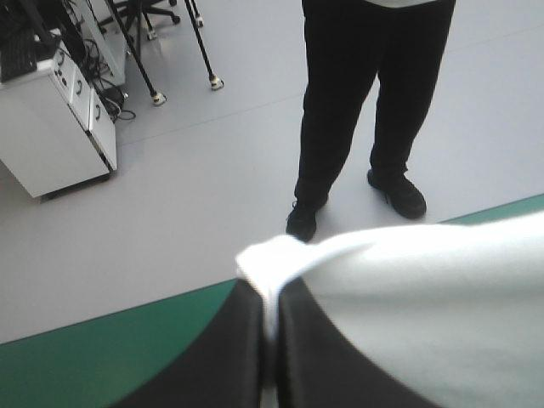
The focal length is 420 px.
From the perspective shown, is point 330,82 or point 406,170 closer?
point 330,82

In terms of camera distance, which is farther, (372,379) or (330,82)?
(330,82)

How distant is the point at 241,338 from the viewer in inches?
3.11

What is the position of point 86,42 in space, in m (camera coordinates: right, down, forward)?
(-1.080, -0.837, 2.515)

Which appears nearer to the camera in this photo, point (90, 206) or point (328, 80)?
point (328, 80)

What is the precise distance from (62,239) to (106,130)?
0.599m

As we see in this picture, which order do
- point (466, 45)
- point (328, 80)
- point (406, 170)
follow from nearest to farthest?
1. point (328, 80)
2. point (406, 170)
3. point (466, 45)

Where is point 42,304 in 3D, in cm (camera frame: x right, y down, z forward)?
(-89.6, 48.4, 168.7)

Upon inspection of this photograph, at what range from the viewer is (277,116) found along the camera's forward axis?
7.276ft

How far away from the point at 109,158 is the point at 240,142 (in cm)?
64.8

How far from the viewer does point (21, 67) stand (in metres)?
1.628

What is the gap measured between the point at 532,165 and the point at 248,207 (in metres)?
1.121

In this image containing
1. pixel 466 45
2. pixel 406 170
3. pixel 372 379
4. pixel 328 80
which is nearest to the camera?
pixel 372 379

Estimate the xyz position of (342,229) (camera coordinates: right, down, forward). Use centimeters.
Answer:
(28.0, 18.0, 160.5)

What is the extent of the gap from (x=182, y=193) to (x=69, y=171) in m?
0.560

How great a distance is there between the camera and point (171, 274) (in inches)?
64.49

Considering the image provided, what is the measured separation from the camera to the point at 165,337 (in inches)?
19.83

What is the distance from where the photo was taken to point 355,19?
0.939 m

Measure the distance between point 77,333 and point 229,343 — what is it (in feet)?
1.760

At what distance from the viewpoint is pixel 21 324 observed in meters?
1.643

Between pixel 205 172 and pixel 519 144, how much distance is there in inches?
53.41

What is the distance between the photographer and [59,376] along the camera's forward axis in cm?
49.6

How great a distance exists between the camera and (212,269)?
1607 millimetres
